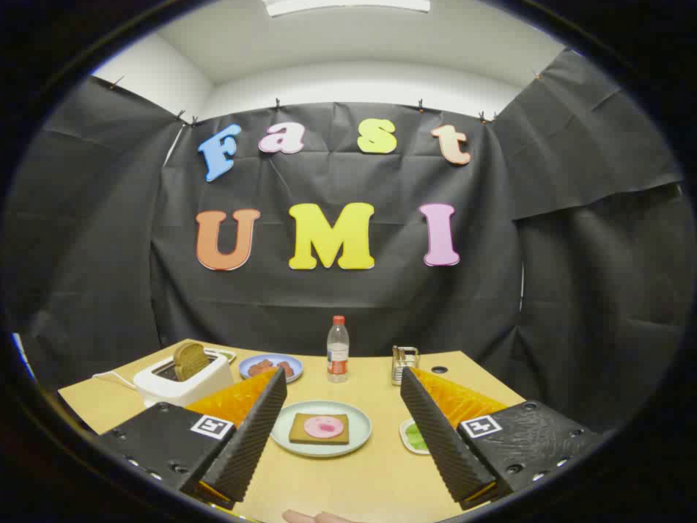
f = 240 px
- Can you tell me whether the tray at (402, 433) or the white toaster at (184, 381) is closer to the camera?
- The white toaster.
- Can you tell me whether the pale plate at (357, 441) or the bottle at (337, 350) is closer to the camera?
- The pale plate.
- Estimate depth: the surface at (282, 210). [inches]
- Maybe 38.1in.
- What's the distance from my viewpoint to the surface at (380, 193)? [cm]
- I'd estimate 99.1cm.
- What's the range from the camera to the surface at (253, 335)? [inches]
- Around 35.1in.
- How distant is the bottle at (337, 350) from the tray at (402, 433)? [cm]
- Best guess: 31.4cm.
